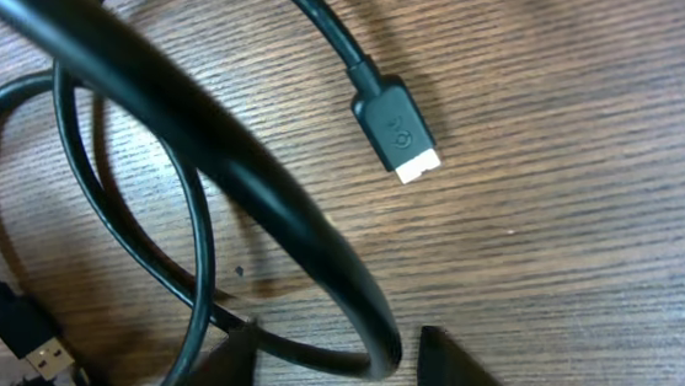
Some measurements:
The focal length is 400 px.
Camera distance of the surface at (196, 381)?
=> 6.4 cm
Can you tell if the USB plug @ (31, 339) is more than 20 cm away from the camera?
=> no
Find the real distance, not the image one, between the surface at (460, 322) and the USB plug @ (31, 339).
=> 15.8 cm
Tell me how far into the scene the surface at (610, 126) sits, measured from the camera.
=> 10.2 cm
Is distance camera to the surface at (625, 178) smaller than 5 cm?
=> no
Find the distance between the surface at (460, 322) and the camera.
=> 12.2 cm
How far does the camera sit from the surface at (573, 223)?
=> 10.9 cm
